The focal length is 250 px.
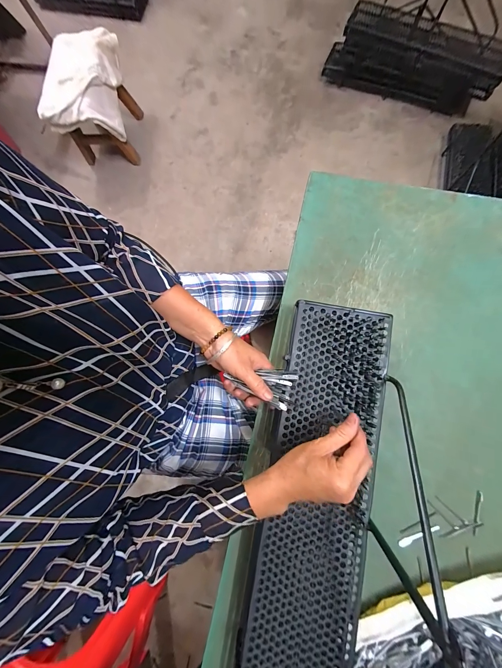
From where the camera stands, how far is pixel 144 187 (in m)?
1.295

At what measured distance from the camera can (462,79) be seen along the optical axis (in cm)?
100.0

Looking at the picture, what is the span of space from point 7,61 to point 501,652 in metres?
2.821

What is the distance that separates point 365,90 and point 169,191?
3.429 feet

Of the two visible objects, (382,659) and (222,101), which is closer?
(382,659)

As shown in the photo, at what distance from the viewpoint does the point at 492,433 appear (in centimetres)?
42.4

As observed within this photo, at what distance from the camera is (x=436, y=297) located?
1.467 feet

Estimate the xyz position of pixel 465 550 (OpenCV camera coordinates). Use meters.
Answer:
(0.336, 0.339, 0.398)

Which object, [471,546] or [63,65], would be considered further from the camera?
[63,65]

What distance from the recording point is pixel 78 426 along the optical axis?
242 millimetres

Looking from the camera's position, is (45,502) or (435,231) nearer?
(45,502)

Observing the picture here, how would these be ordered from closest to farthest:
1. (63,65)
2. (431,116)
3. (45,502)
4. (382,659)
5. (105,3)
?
(45,502) → (382,659) → (63,65) → (431,116) → (105,3)

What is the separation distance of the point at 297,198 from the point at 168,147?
71.7 cm

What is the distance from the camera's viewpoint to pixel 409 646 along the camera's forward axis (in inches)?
14.38

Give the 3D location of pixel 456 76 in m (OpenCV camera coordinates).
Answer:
(0.813, -1.018, 1.003)

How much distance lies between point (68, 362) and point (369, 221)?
0.518 m

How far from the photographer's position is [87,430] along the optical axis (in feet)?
0.816

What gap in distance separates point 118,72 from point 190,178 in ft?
1.556

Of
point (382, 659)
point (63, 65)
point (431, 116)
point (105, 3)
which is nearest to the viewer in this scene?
point (382, 659)

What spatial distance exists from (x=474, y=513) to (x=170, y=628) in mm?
1203

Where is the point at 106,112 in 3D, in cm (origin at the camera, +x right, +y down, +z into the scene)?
(-58.1, -89.4, 102.3)

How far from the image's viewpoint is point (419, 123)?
3.821ft

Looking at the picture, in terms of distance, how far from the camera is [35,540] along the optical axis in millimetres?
202
